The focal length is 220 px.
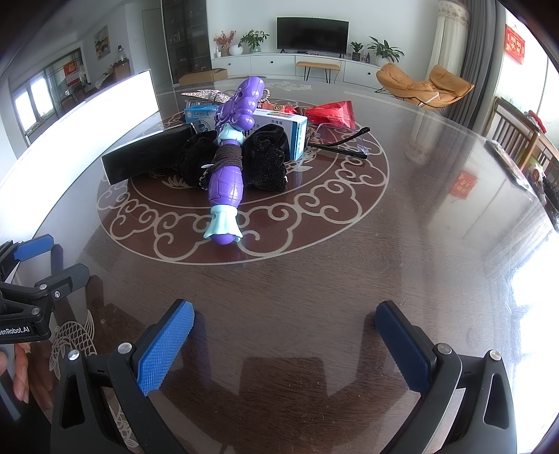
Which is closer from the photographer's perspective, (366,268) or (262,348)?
(262,348)

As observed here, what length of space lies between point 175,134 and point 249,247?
12.2 centimetres

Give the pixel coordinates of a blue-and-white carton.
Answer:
(283,122)

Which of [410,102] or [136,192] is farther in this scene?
[410,102]

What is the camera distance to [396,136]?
0.252 meters

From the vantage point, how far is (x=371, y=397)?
8.5 centimetres

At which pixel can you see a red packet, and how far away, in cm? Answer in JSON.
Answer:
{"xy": [332, 111], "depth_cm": 22.8}

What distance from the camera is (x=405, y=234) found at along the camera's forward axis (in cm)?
14.8

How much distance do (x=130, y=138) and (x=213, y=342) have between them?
356 mm

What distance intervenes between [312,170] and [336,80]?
8.816 feet

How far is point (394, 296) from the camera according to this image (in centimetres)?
11.9

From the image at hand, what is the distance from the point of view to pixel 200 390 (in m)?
0.087

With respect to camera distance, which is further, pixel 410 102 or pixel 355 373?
pixel 410 102

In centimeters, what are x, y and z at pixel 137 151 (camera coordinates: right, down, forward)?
(-13.5, -8.2, 15.3)

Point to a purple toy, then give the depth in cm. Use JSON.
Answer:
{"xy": [231, 153], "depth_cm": 13.1}

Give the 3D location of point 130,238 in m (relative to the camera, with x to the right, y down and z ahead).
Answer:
(-0.125, -0.001, 0.145)

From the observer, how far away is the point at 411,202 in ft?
0.558

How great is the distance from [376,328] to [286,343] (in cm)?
5.2

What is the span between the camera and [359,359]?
0.098 m

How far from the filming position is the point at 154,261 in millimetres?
133

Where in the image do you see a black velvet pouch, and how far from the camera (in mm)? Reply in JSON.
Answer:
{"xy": [265, 157], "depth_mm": 143}
